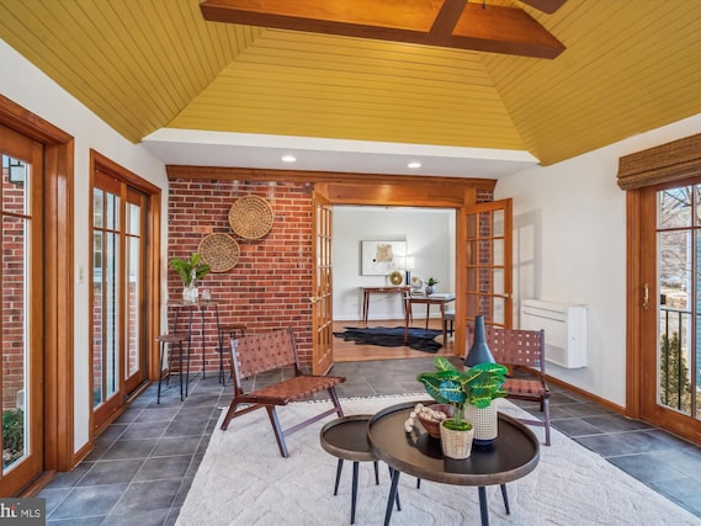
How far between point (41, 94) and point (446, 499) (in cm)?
311

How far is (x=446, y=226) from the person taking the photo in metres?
9.05

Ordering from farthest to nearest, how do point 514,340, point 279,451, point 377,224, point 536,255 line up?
point 377,224 → point 536,255 → point 514,340 → point 279,451

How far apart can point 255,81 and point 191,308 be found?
2407 millimetres

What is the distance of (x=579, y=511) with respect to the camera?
204 centimetres

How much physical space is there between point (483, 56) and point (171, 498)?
3908mm

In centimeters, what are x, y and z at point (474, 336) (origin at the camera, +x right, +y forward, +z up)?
(70, 226, -42)

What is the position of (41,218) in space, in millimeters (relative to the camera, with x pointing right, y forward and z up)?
(-1857, 2423, 267)

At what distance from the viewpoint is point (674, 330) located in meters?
3.12

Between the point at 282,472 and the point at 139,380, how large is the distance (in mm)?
2412

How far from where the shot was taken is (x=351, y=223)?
8813 mm

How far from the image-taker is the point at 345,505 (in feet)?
6.90

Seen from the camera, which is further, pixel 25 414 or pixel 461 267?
pixel 461 267

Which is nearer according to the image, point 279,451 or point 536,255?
point 279,451

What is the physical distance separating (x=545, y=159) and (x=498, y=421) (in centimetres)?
319

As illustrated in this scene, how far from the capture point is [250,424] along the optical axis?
318 cm

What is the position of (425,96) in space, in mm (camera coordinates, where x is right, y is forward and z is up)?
(677, 3588, 1496)

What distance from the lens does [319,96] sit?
3482 millimetres

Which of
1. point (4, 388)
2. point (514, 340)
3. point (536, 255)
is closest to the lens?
point (4, 388)

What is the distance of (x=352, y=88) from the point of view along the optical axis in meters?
3.45

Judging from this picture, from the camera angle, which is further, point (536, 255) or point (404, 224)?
point (404, 224)

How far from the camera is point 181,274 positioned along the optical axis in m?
4.15

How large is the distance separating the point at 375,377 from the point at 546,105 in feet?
10.6
